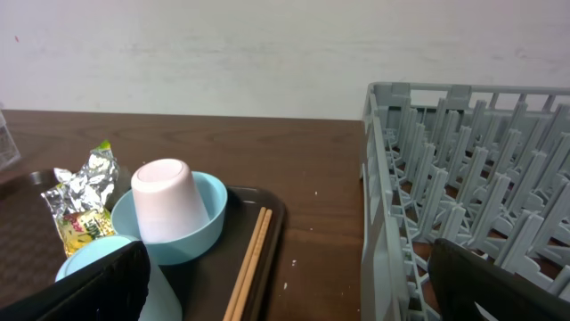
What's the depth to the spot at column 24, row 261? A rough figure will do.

Approximately 31 cm.

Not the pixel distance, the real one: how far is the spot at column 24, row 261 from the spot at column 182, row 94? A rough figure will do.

Approximately 42 cm.

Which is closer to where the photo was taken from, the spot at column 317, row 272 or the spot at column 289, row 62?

The spot at column 317, row 272.

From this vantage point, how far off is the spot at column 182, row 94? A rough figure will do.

Approximately 63 cm.

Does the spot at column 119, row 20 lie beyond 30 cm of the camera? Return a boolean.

True

